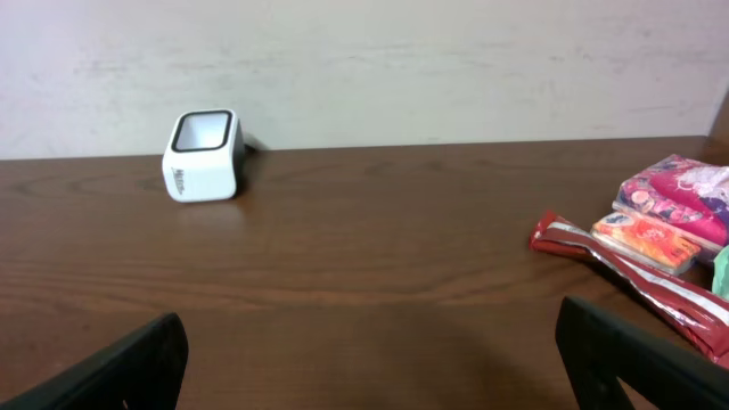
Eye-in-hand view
fingertips to the long red wrapper - 12 in.
the white barcode scanner left-right offset from the fingertips - 8 in to the left.
forward gap from the jaw tips along the gripper's pointing direction to the white barcode scanner - 15 in.
